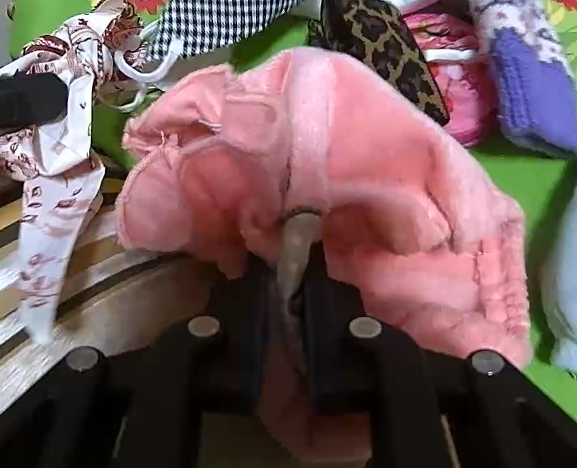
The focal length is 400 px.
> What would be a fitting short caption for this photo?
Gripper over a soft pink fabric item
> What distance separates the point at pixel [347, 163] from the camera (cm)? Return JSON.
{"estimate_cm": 11.7}
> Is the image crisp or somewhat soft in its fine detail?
Somewhat soft
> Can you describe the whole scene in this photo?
Dark gripper parts reach in from the bottom of the view, over a crumpled, fuzzy pink fabric item. Other fabric pieces lie around it, including a black-and-white checked one, a leopard-print one and a purple one. Underneath are a bright green surface and a beige striped area.
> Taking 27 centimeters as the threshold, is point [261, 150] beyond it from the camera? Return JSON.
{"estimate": false}
